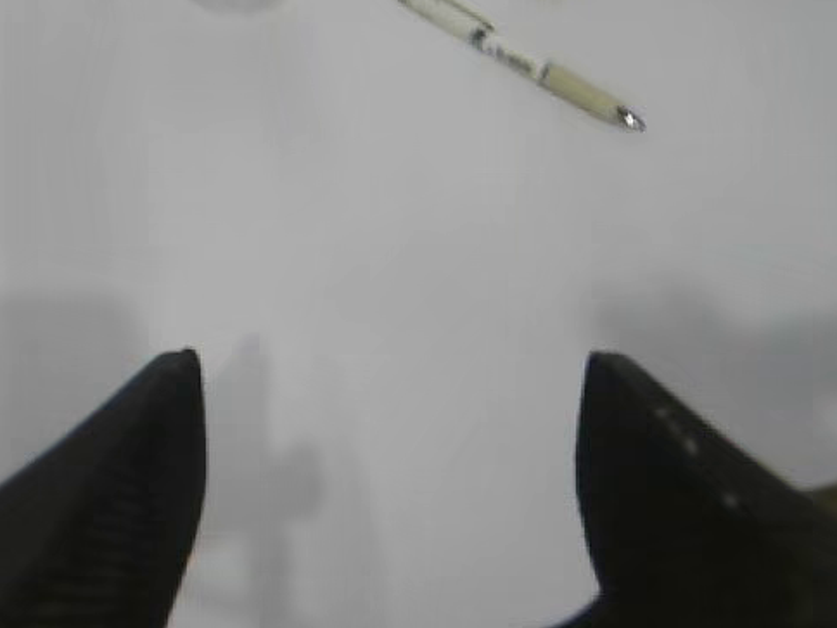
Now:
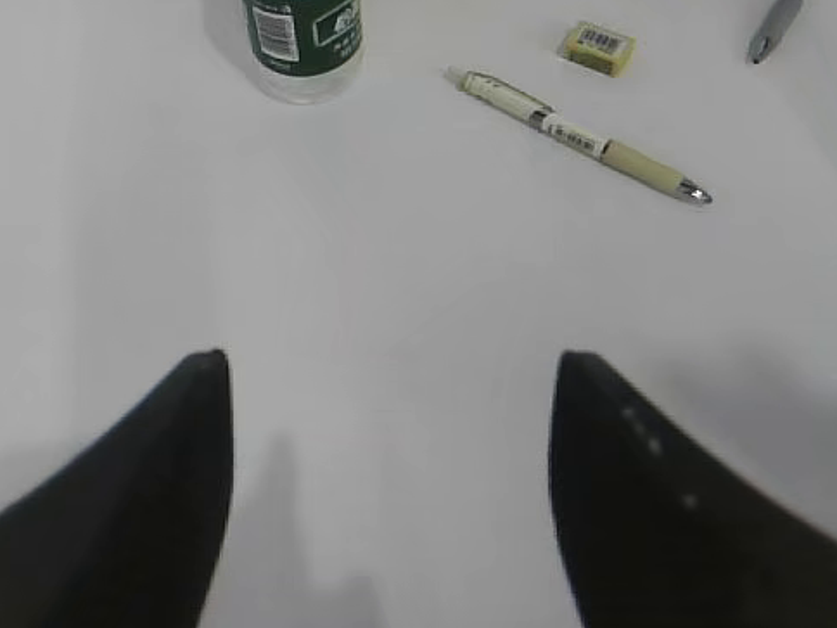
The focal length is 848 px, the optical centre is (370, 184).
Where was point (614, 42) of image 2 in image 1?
out of view
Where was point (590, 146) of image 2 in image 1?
[530, 68]
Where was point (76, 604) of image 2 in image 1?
on the gripper
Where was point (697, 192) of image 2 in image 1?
[631, 119]
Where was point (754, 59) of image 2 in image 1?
out of view
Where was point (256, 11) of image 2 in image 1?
out of view
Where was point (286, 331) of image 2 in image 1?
[219, 259]
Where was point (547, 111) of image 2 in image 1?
[487, 30]
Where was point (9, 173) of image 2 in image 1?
out of view
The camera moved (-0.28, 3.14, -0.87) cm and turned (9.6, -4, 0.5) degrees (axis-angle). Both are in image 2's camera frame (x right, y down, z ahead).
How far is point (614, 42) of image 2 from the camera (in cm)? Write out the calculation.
Match in image 1: out of view, so can't triangulate
Depth ≈ 45.6 cm
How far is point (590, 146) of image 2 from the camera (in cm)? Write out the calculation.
Match in image 1: (530, 68)
Lens distortion: small
Corrected for the turn = (530, 68) rotated by (-9.6, 4, -0.5) degrees = (590, 209)
Shift in y = 209 − 146 = 63 px
Pixels from centre = 209 − 184 = 25 px
Depth = (focal length × move down − pixels from centre × move ahead) ÷ shift = (848 × 3.14 − 25 × (-0.87)) ÷ 63 = (2662.72 − (-21.75)) ÷ 63 = 2684.47 ÷ 63 = 42.6 cm
